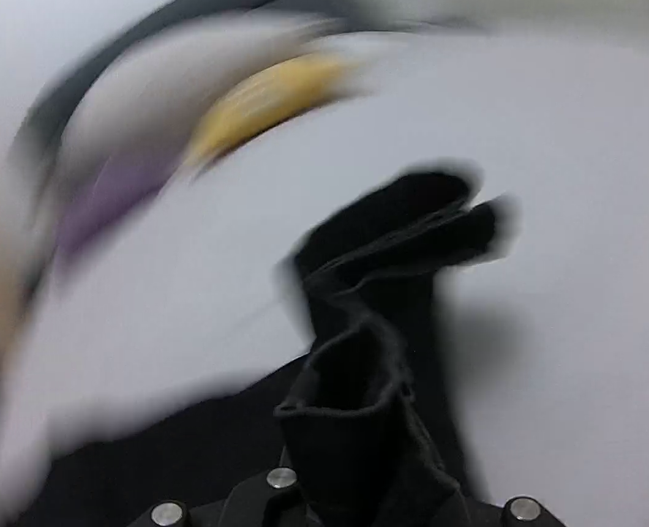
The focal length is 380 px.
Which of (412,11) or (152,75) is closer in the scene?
(152,75)

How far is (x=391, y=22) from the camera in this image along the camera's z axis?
1.750 m

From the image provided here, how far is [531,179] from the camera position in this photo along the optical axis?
266mm

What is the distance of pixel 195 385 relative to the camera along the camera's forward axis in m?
0.249

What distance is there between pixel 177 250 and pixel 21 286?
1945 mm

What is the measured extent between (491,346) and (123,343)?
0.361m

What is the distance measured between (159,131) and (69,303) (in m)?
0.721

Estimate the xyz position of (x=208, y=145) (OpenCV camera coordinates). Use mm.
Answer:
(-269, -278, 818)

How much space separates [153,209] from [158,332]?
52.0 centimetres

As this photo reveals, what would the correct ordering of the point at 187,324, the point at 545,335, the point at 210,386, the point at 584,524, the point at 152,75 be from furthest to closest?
the point at 152,75 → the point at 187,324 → the point at 210,386 → the point at 545,335 → the point at 584,524

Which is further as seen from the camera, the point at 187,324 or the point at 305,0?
the point at 305,0

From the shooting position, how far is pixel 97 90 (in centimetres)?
110.9

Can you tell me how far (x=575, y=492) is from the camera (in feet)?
0.329

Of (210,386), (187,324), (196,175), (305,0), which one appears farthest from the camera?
(305,0)

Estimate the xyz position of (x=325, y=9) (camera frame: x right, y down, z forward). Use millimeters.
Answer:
(-9, -1311, 1611)

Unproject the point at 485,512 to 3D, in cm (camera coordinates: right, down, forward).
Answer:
(3.8, 5.8, 6.8)

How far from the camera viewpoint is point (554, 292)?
179 millimetres

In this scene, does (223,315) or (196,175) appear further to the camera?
(196,175)

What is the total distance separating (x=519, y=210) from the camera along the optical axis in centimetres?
24.4

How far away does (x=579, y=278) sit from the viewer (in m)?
0.178

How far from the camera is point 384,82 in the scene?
697 mm

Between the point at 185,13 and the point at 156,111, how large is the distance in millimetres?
787

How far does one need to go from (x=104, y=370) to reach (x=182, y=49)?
1098 mm
